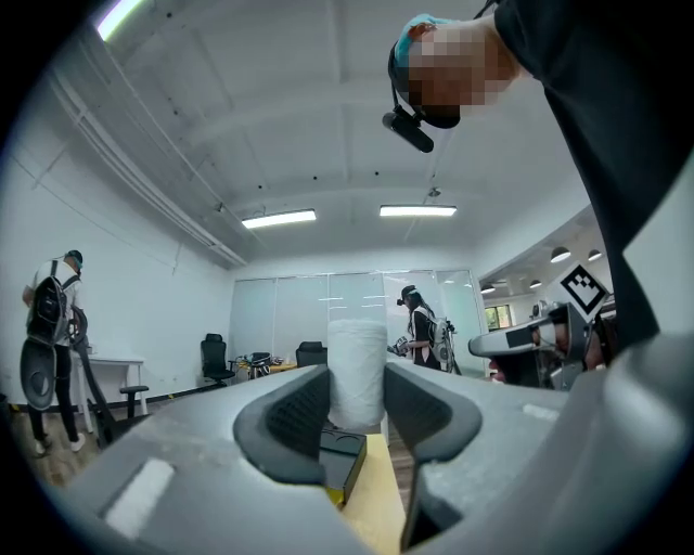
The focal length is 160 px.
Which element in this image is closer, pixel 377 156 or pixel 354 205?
pixel 377 156

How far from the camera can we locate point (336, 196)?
8.479ft

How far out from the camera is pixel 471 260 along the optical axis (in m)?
3.078

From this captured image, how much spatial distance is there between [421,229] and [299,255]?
2662mm

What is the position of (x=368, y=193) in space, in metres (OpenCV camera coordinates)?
(0.292, -1.492, 2.524)

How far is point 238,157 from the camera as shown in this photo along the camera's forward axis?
1834 millimetres

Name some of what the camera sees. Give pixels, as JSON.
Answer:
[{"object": "white roll", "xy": [357, 364]}]

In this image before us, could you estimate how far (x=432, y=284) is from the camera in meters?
2.976

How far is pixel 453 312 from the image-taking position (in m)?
2.809

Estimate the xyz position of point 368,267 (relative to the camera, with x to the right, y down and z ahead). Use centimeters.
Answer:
(33.8, -29.4, 313.1)

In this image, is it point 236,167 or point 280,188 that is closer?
point 236,167

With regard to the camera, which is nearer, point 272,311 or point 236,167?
point 236,167

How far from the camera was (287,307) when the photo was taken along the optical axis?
9.658 feet

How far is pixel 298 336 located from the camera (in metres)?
2.777

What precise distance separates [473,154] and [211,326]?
550.5cm

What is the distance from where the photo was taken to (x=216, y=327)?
260.2 cm

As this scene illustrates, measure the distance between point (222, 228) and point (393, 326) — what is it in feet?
12.659

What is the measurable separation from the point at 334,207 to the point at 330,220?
0.353 metres
